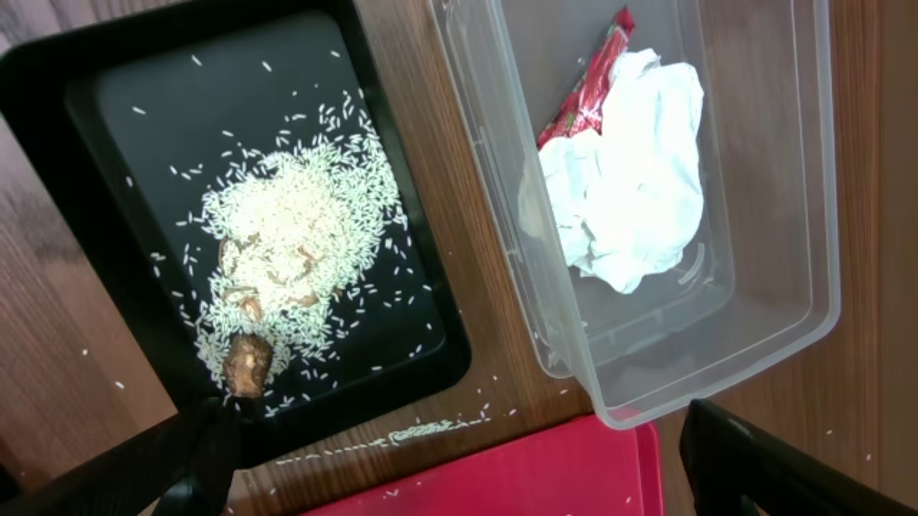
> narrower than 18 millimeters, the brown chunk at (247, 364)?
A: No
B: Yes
A: No
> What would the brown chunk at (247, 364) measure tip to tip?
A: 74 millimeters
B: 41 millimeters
B: 41 millimeters
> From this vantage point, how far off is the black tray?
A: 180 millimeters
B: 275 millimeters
B: 275 millimeters
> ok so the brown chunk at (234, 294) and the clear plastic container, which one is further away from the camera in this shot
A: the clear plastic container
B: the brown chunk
A: the clear plastic container
